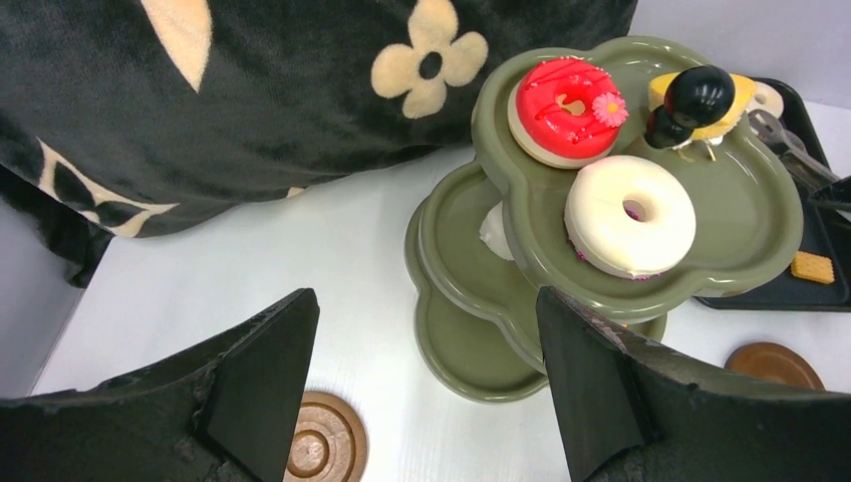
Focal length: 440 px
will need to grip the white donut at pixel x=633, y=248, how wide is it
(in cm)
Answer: 6.7cm
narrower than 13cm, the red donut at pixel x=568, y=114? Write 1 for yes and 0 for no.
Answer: 1
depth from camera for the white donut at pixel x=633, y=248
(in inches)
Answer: 8.5in
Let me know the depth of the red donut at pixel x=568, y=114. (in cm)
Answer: 24.2cm
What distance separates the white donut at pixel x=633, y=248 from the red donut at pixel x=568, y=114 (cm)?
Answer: 8.3cm
